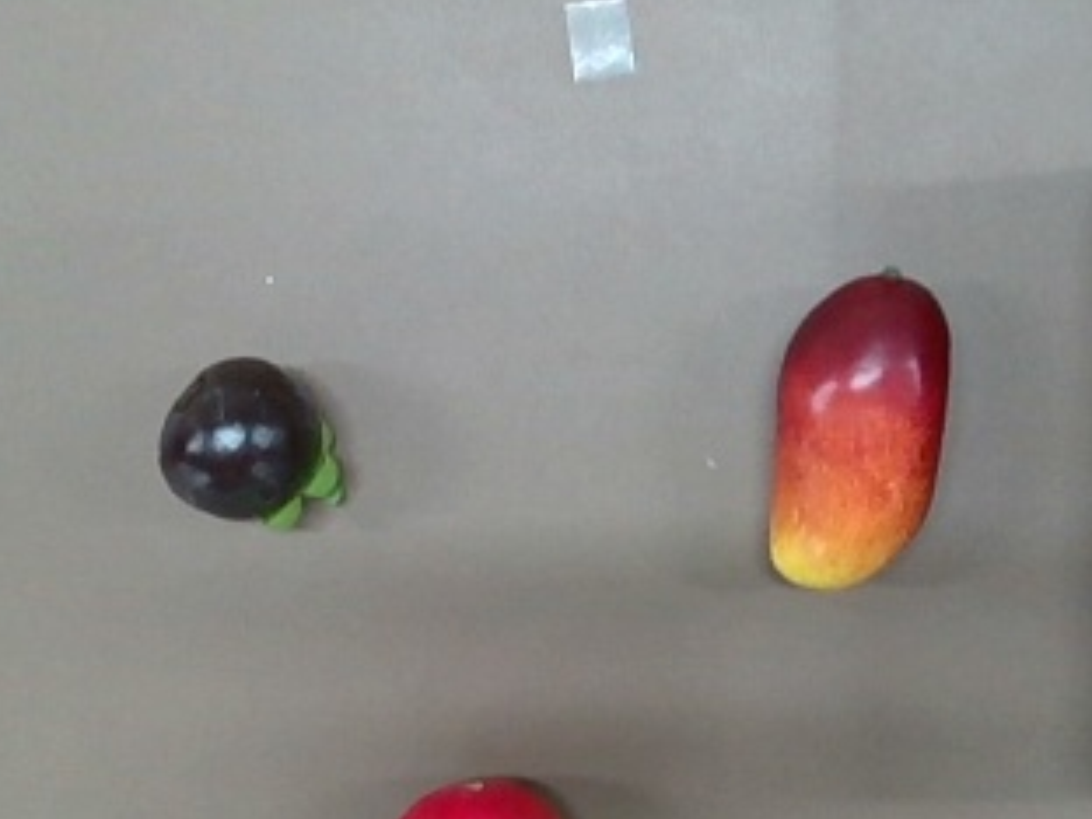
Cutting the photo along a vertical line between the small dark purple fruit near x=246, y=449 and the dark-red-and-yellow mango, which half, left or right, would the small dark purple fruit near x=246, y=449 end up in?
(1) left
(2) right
(1)
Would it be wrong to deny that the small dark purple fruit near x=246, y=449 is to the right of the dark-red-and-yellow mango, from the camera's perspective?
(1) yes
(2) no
(2)
